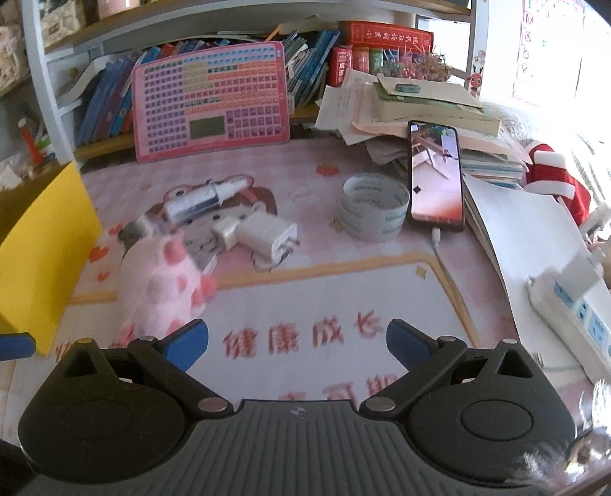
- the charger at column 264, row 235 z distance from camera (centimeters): 29.3
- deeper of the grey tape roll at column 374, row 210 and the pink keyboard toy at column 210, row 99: pink keyboard toy
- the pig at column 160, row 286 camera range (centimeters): 19.9
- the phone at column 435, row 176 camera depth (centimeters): 32.3
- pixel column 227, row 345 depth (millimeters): 232
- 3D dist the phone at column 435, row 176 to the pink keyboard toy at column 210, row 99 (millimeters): 420
